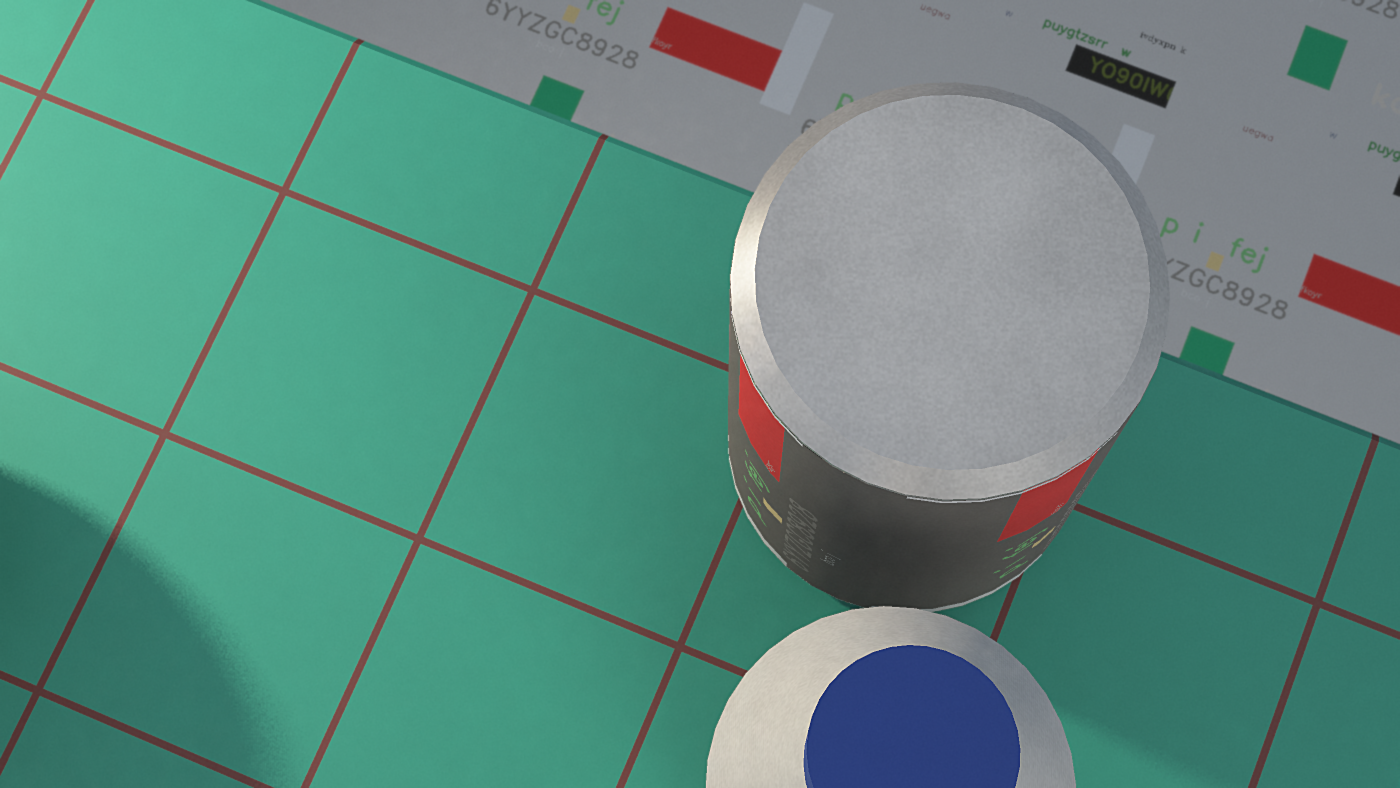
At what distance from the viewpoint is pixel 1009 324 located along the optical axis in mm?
404

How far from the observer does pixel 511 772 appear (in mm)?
494

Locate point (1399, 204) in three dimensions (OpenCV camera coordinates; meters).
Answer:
(0.409, -0.111, 1.422)

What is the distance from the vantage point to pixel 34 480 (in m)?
0.511

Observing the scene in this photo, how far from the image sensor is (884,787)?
1.115ft

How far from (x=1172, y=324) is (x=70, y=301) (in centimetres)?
97.1

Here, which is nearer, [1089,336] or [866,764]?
[866,764]

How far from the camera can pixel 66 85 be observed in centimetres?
53.5

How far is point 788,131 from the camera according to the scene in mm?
1437

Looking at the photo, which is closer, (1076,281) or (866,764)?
(866,764)

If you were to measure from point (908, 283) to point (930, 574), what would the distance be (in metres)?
0.076

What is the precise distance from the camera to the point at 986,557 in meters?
0.451

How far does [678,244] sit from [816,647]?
161 millimetres

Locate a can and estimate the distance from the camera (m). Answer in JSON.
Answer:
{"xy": [935, 340], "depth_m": 0.403}

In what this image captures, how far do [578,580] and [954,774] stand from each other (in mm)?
176

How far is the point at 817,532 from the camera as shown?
45.2 centimetres

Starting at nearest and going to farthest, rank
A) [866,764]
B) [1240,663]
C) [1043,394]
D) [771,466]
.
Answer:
[866,764]
[1043,394]
[771,466]
[1240,663]

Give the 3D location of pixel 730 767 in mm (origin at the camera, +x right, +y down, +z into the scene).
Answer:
(5, 58, 380)
